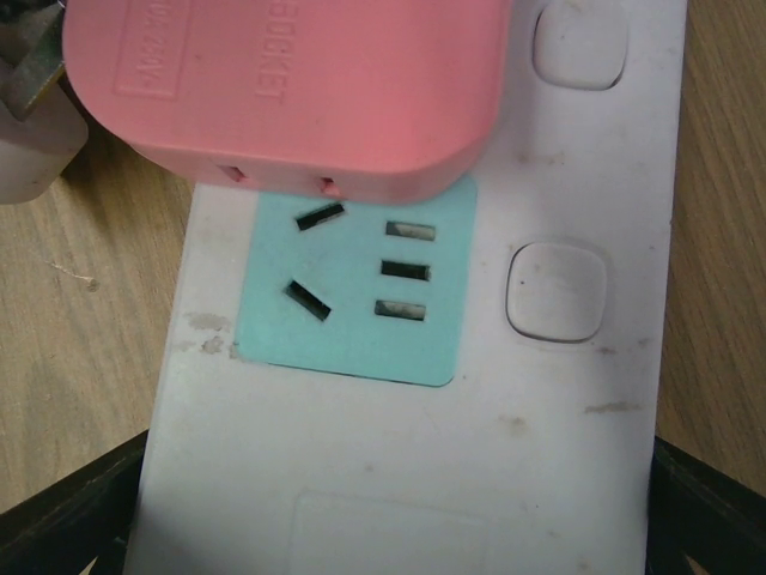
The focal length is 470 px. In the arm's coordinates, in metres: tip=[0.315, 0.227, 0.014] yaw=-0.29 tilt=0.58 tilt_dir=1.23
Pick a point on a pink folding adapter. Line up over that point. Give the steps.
Pink folding adapter: at (365, 101)
Going straight down, the gripper lands at: (387, 450)
Error right in the picture ~ -0.003 m
Error up in the picture ~ 0.050 m
Picture right, in the arm's axes = (cos(yaw), sin(yaw)) = (cos(-0.29), sin(-0.29)) = (0.958, -0.286)
Picture up, in the arm's axes = (-sin(yaw), cos(yaw)) = (0.286, 0.958)
Move = error right * picture right + error up * picture up = -0.003 * (0.958, -0.286) + 0.050 * (0.286, 0.958) = (0.011, 0.049) m
New position = tip + move = (0.315, 0.227) + (0.011, 0.049) = (0.326, 0.276) m
Length of the move = sqrt(0.011**2 + 0.049**2) = 0.050 m
Lined up before the move (within 0.02 m)? 0.050 >= 0.02, so no
